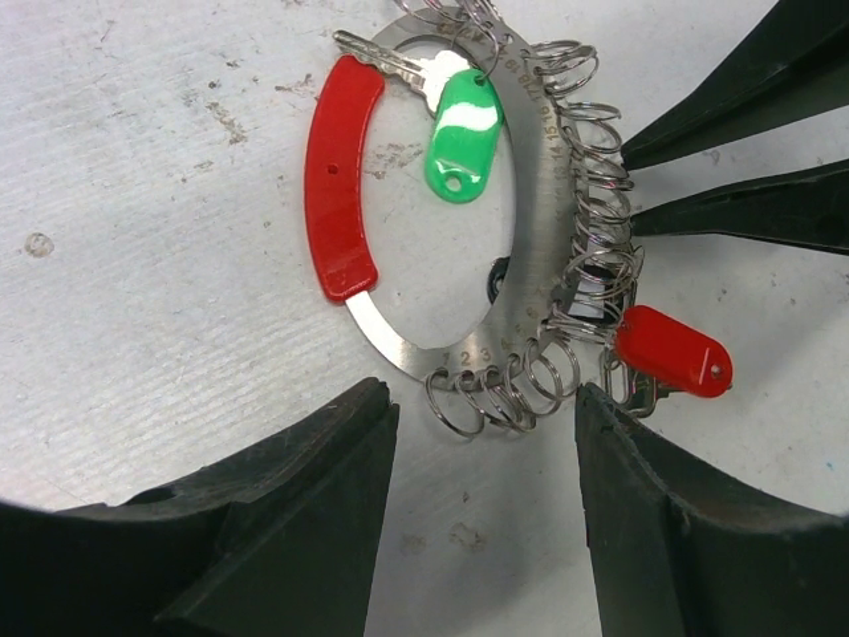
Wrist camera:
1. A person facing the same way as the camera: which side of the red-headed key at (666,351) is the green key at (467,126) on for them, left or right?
Left.
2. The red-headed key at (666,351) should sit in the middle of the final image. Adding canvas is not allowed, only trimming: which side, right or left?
Left.
